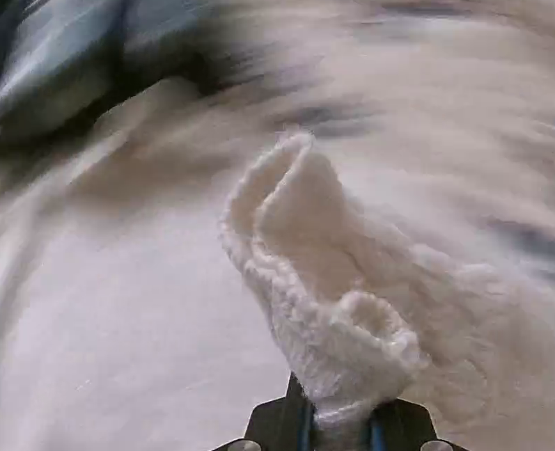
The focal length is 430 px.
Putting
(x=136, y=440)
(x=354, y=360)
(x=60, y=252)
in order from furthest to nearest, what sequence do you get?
(x=60, y=252), (x=136, y=440), (x=354, y=360)

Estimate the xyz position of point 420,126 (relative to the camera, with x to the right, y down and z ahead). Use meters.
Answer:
(0.131, -0.095, 0.377)

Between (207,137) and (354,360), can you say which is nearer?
(354,360)

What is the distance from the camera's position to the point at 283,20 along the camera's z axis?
0.464 metres

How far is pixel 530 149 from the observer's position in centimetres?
35.2

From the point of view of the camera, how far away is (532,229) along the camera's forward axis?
0.316 m

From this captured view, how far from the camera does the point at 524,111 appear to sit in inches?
14.62

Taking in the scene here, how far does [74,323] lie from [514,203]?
0.395 metres

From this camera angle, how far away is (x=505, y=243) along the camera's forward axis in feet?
1.025

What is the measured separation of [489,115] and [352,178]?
0.530 ft

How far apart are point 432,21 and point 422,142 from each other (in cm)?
18.1

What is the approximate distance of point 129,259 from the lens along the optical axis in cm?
35.2

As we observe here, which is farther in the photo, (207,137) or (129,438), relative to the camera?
(207,137)

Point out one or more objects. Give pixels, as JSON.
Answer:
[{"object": "white knit garment", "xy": [328, 272]}]

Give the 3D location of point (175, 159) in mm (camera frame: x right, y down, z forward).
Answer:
(-96, -62, 390)

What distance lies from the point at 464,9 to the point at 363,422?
506 mm

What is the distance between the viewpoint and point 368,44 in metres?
0.430

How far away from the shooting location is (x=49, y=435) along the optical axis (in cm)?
28.6
